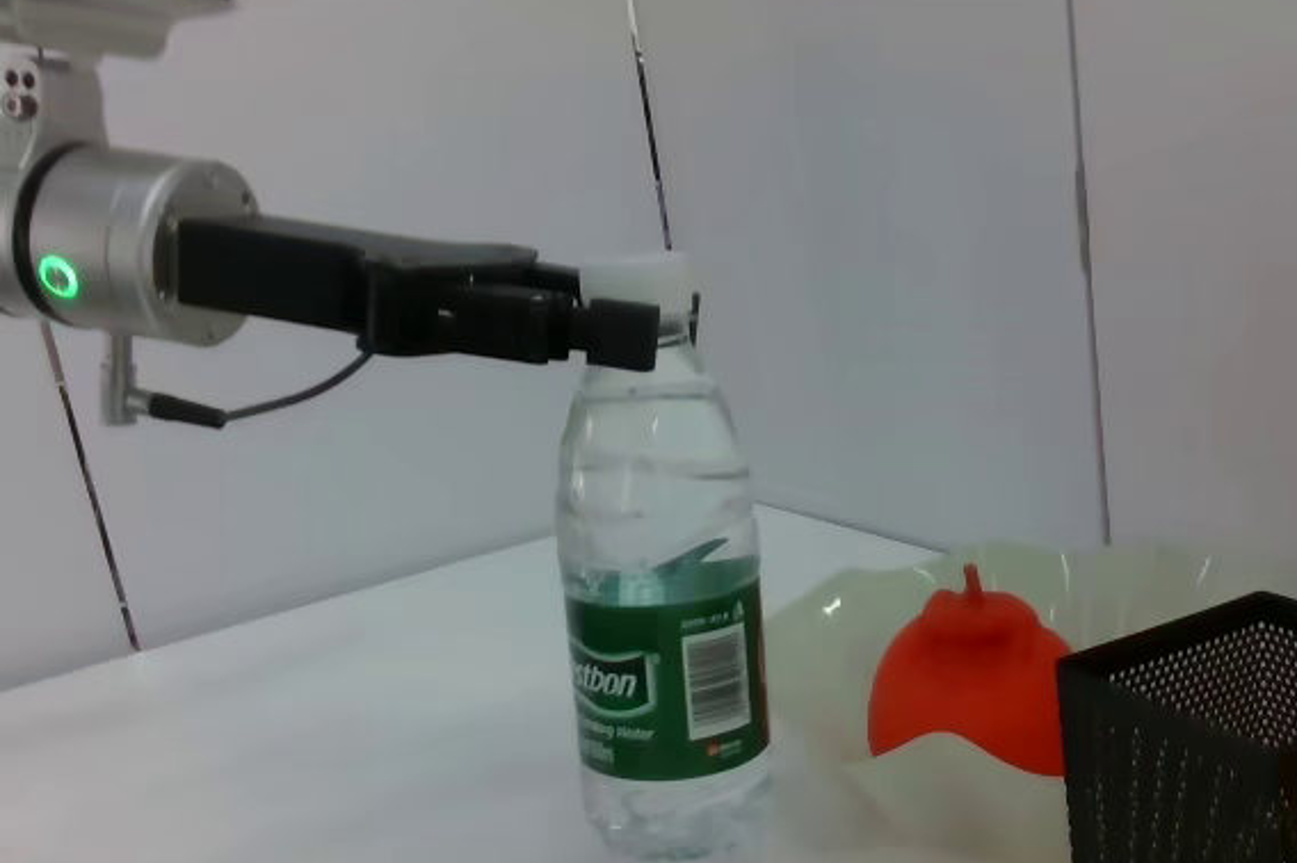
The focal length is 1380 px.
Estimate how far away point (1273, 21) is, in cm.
53.3
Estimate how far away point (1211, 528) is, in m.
0.631
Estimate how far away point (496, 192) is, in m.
0.914
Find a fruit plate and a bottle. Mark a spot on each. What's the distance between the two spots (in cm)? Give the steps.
Fruit plate: at (941, 793), depth ≈ 45.4 cm
Bottle: at (656, 523), depth ≈ 42.9 cm
Difference across the image ≈ 12.8 cm
Depth difference = 45.4 - 42.9 = 2.5 cm
Total distance = √(difference across the image² + depth difference²) = √(12.8² + 2.5²) = 13.0 cm
